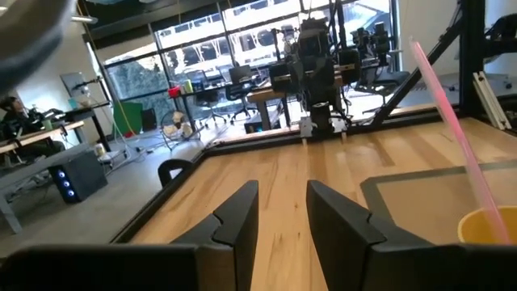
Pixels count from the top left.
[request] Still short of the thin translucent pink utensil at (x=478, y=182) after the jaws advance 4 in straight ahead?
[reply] Nope
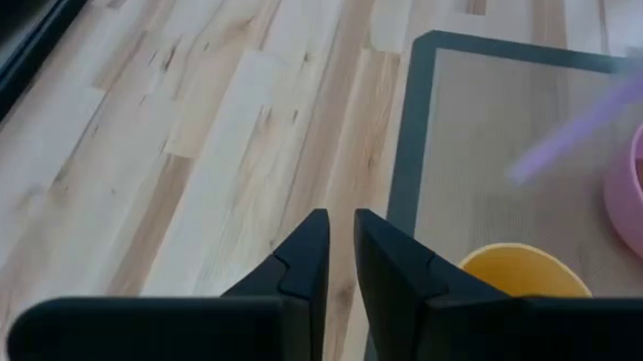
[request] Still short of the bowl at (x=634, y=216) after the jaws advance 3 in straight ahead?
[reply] Yep
